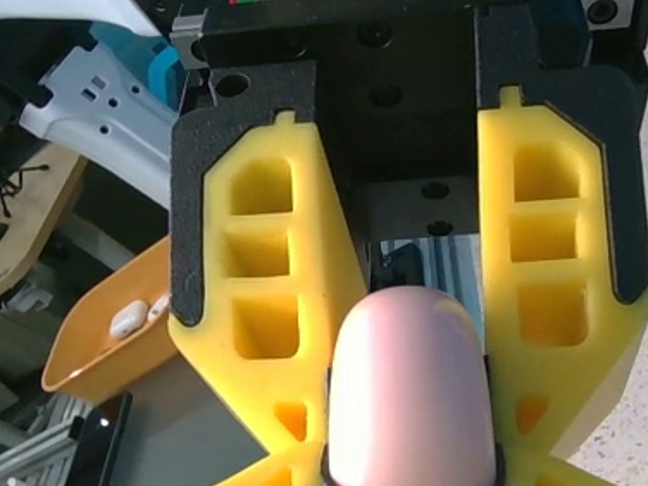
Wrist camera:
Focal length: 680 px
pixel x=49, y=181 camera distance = 185.2 cm
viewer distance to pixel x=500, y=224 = 10.4 cm
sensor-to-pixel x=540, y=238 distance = 10.4 cm
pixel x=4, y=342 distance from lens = 296.8 cm
